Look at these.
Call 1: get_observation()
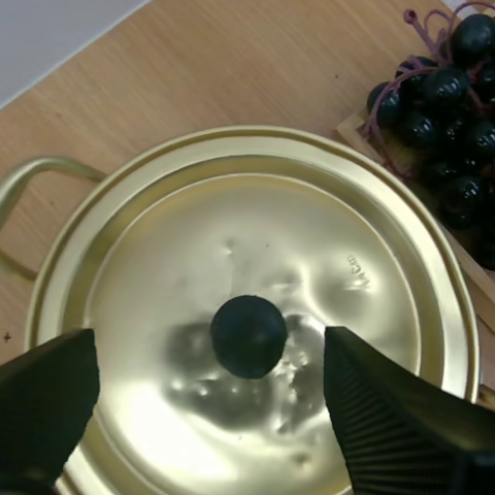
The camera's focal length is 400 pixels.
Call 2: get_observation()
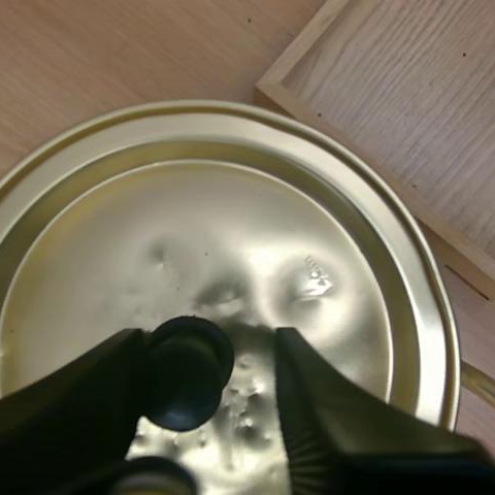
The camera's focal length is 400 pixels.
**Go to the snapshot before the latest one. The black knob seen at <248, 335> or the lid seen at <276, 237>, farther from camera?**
The lid

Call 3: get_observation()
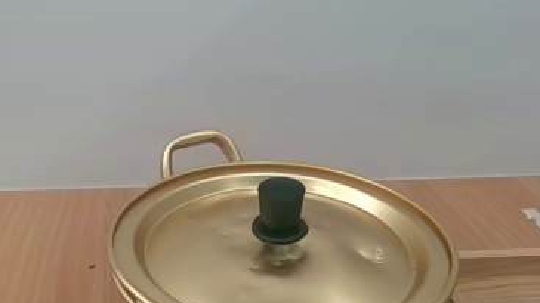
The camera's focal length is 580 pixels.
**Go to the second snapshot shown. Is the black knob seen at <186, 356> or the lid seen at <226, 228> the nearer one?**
The black knob

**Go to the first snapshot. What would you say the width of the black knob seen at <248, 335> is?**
Approx. 1.0 inches

